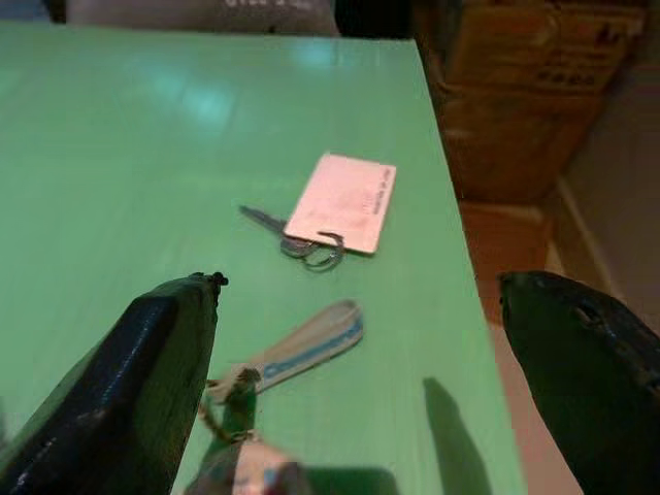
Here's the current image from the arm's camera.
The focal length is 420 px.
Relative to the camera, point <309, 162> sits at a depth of 257 mm.
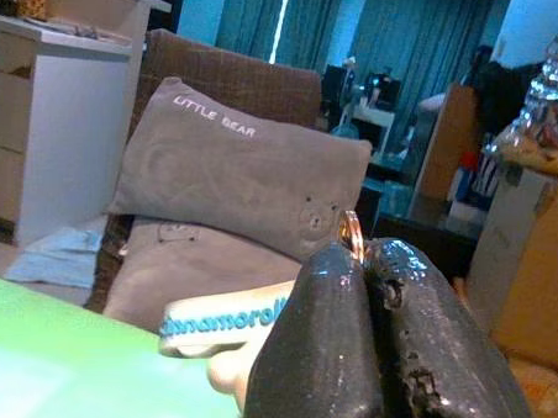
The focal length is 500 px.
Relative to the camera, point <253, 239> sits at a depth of 885 mm.
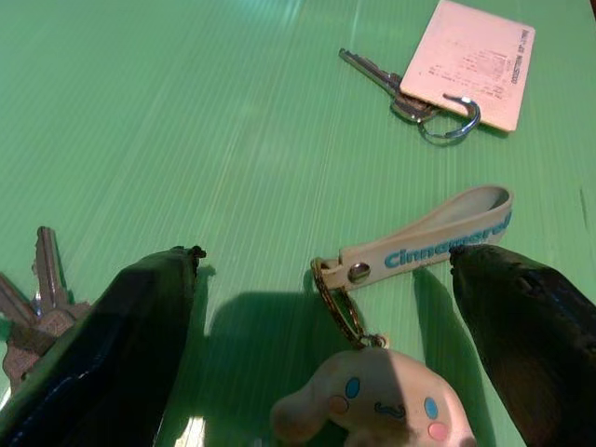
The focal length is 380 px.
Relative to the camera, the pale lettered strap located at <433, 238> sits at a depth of 114 mm.
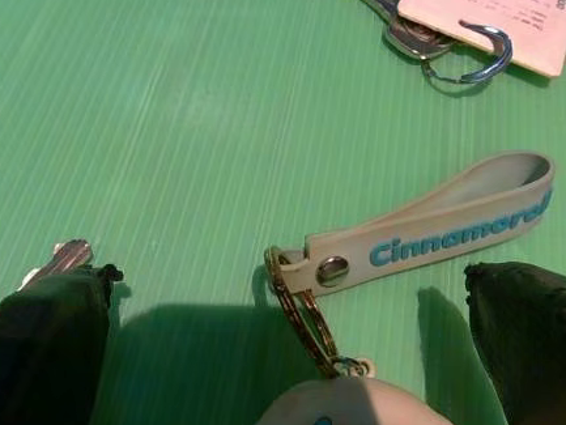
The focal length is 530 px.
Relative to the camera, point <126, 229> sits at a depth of 114 mm.
